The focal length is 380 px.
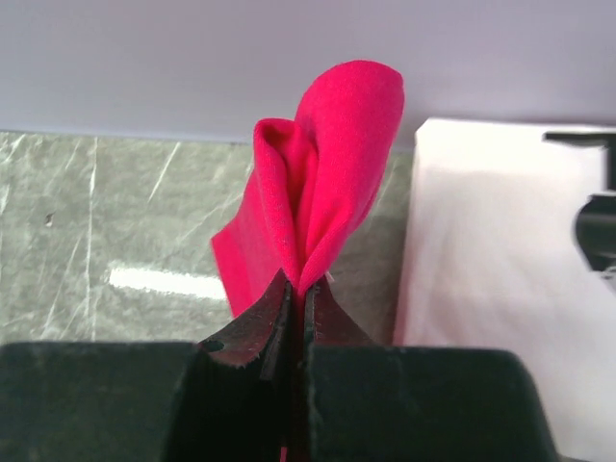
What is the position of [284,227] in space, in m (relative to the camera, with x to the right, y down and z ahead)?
(-0.010, 0.000, 0.127)

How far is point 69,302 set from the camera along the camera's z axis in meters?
0.361

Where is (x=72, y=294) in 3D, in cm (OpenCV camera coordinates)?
(-23.5, 6.3, 36.2)

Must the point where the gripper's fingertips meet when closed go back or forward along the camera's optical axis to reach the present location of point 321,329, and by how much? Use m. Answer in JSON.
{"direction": "back", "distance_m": 0.063}

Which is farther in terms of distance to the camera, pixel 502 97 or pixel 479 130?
pixel 479 130

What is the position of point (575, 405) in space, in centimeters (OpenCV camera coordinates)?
(17.4, 11.9, 25.1)

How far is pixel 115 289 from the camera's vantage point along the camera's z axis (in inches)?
14.08

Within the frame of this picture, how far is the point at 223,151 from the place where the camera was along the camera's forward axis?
14.50 inches

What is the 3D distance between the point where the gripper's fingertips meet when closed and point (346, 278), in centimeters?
18.7

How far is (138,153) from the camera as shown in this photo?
0.379m

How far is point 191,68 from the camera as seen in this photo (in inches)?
9.89

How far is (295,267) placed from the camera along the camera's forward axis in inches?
4.80

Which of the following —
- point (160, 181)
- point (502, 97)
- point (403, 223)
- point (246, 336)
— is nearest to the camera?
point (246, 336)

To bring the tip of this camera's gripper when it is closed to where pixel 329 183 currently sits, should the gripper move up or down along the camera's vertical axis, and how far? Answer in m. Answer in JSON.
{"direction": "up", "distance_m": 0.034}

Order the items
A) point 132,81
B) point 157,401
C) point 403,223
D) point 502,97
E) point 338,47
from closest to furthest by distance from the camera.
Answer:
1. point 157,401
2. point 338,47
3. point 502,97
4. point 132,81
5. point 403,223

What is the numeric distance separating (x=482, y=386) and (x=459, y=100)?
0.261 m

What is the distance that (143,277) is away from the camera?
0.356 meters

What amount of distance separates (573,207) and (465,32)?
0.491 feet

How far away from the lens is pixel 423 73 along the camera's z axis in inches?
9.08

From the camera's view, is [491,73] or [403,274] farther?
[403,274]

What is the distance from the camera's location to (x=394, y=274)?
32.8 centimetres

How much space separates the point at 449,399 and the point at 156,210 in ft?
1.232

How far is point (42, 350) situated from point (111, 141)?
0.410 metres

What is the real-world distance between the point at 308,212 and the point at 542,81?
7.35 inches

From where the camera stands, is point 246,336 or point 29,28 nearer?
point 246,336

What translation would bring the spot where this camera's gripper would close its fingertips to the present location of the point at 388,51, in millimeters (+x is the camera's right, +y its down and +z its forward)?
(46, -119, 63)

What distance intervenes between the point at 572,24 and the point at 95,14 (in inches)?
9.65
